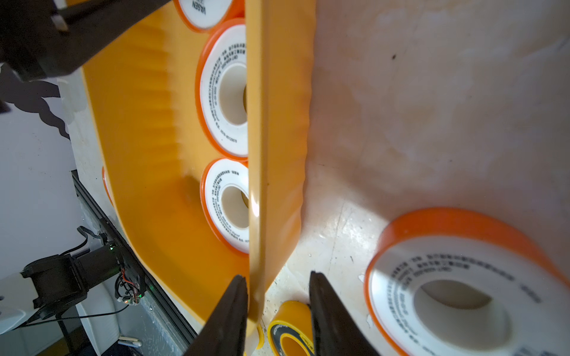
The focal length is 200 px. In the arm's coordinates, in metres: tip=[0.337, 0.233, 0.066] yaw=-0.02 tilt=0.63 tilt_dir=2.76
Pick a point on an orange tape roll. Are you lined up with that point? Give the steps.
Orange tape roll: pixel (472, 268)
Where the gripper would land if it went straight down: (323, 234)
Offset right in the image ≈ 0.068 m
Offset up in the image ≈ 0.021 m, ignoring height (the point only appears below the landing spot because of the viewpoint)
Image right, in the arm's axes = (cos(yaw), sin(yaw)) = (cos(-0.02), sin(-0.02)) = (1.000, -0.020)
Image up, in the arm's axes = (-sin(yaw), cos(yaw)) = (0.020, 1.000)
Move = offset right × image right + offset up × image up = 0.068 × (1.000, -0.020) + 0.021 × (0.020, 1.000) = (0.068, 0.020) m
New position = tip + move = (0.337, 0.233) + (0.068, 0.020) = (0.405, 0.253) m
Distance to move = √(0.068² + 0.020²) = 0.071 m
Lined up (within 0.02 m)? 0.071 ≥ 0.02, so no
